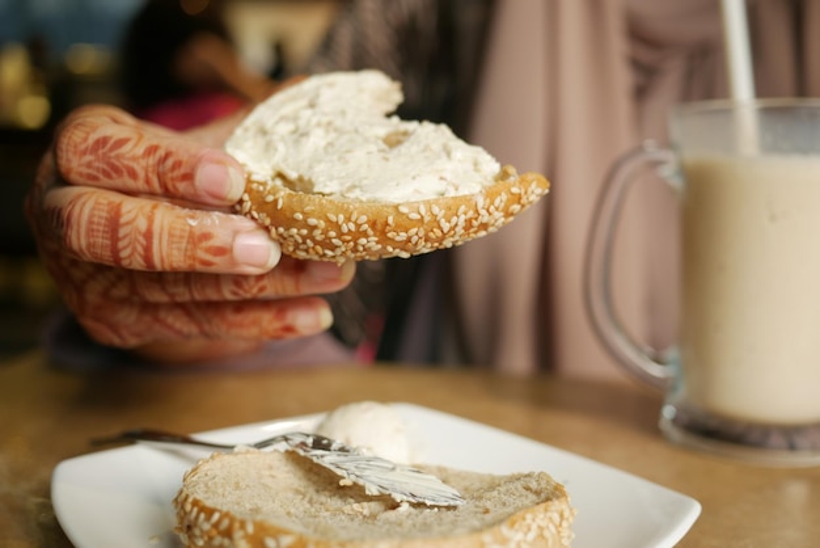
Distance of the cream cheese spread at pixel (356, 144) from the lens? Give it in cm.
40.6
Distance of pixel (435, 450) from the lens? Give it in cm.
44.2
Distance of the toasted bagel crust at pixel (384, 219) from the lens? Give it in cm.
38.3
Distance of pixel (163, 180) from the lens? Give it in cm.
40.3
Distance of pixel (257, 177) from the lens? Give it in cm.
40.7
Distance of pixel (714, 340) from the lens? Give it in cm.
47.3
